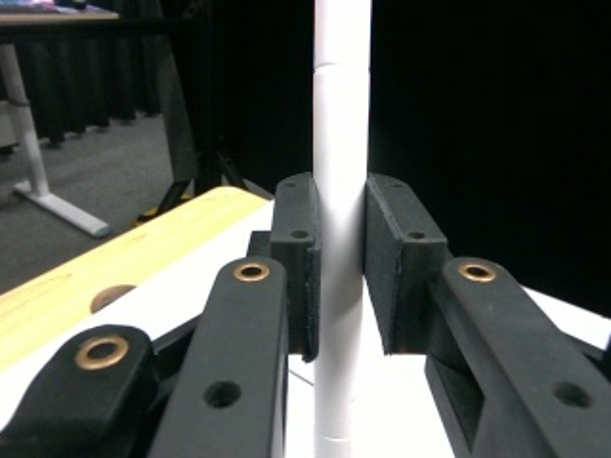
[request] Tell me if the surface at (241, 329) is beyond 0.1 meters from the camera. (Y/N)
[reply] N.
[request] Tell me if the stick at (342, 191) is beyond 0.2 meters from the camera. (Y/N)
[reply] N.
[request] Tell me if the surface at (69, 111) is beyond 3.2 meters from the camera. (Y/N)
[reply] N.
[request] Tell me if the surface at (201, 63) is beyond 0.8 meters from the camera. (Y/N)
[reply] Y.
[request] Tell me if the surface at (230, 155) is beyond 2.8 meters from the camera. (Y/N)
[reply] N.
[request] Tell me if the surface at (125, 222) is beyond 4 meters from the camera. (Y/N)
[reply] N.
